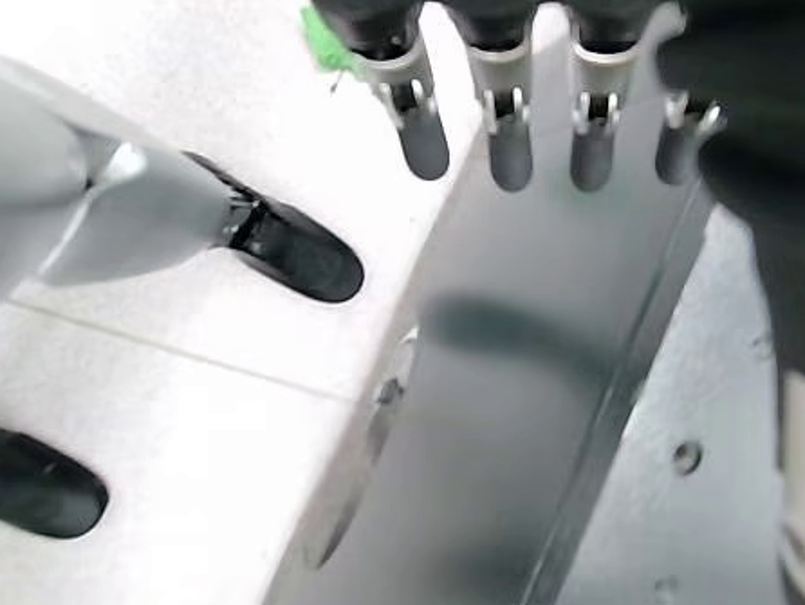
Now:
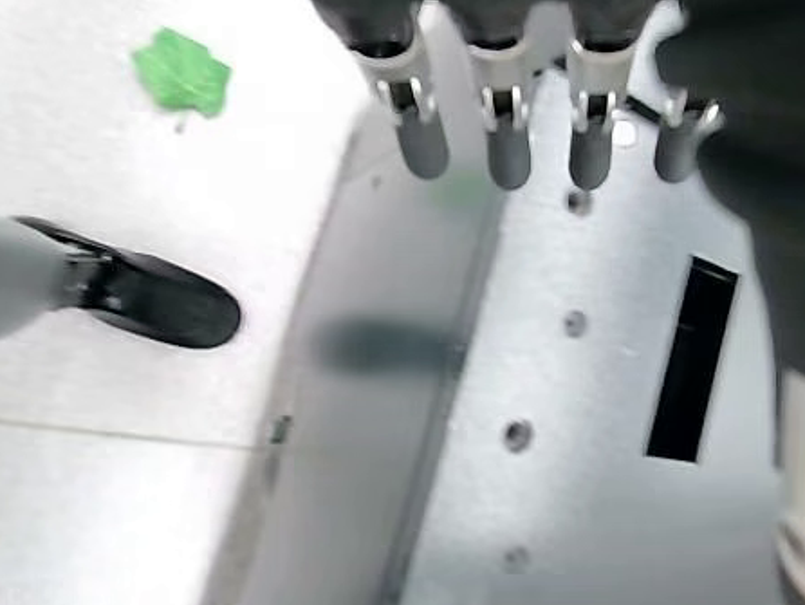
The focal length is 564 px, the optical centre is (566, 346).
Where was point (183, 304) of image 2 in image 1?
[315, 258]
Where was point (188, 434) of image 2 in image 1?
[302, 380]
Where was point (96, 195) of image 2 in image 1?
[252, 143]
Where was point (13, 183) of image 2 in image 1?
[181, 121]
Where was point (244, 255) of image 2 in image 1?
[375, 216]
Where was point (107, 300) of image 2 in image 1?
[250, 244]
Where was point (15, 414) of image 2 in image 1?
[155, 338]
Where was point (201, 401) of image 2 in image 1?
[317, 351]
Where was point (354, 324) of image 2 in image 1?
[489, 303]
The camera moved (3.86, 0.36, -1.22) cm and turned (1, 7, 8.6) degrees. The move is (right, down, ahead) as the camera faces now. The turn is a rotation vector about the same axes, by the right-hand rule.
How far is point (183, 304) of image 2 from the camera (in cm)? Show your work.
In image 1: (315, 258)
Lens distortion: small
Without the rotation = (315, 258) rotated by (-1, -7, -8.6) degrees = (217, 309)
Parallax in x = 217 - 183 = 34 px
Pixels from centre = 217 - 566 = -349 px
Depth = (focal length · move right - pixels from centre · move ahead) / parallax = (564 · 3.86 - (-349) · (-1.22)) / 34 = (2177.04 - 425.78) / 34 = 1751.26 / 34 = 51.5 cm
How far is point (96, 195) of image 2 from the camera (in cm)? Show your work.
In image 1: (252, 143)
Lens distortion: small
Without the rotation = (252, 143) rotated by (-1, -7, -8.6) degrees = (128, 196)
Parallax in x = 128 - 96 = 32 px
Pixels from centre = 128 - 566 = -438 px
Depth = (focal length · move right - pixels from centre · move ahead) / parallax = (564 · 3.86 - (-438) · (-1.22)) / 32 = (2177.04 - 534.36) / 32 = 1642.68 / 32 = 51.3 cm
